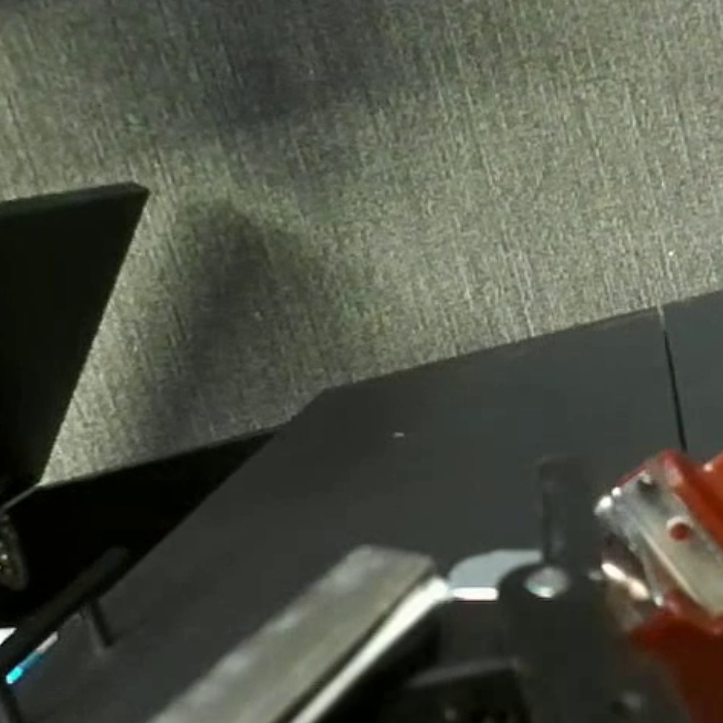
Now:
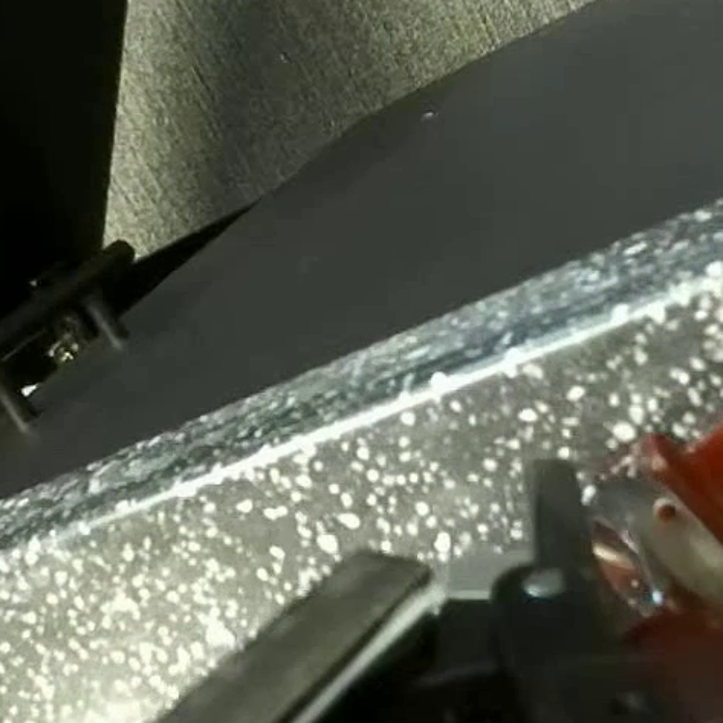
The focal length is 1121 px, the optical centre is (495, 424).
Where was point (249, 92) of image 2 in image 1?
[220, 338]
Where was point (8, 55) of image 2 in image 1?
[14, 294]
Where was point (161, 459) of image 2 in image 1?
out of view
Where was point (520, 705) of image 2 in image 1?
on the gripper
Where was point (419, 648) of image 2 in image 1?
on the gripper
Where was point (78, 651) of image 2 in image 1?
out of view
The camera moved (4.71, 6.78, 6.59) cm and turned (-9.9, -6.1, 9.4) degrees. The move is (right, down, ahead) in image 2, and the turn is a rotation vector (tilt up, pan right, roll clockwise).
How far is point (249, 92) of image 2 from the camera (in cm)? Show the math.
Same point in image 1: (220, 338)
Lens distortion: small
Corrected for the turn = (220, 338) rotated by (9.9, 6.1, -9.4) degrees = (312, 180)
Parallax in y = 180 - 92 = 88 px
Pixels from centre = 180 - 424 = -244 px
Depth = (focal length × move down - pixels from centre × move ahead) / parallax = (1121 × 6.78 - (-244) × 6.59) / 88 = (7600.38 - (-1607.96)) / 88 = 9208.34 / 88 = 104.6 cm
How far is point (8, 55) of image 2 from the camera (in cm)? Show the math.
Same point in image 1: (14, 294)
Lens distortion: small
Corrected for the turn = (14, 294) rotated by (9.9, 6.1, -9.4) degrees = (108, 173)
Parallax in y = 173 - 55 = 118 px
Pixels from centre = 173 - 424 = -251 px
Depth = (focal length × move down - pixels from centre × move ahead) / parallax = (1121 × 6.78 - (-251) × 6.59) / 118 = (7600.38 - (-1654.09)) / 118 = 9254.47 / 118 = 78.4 cm
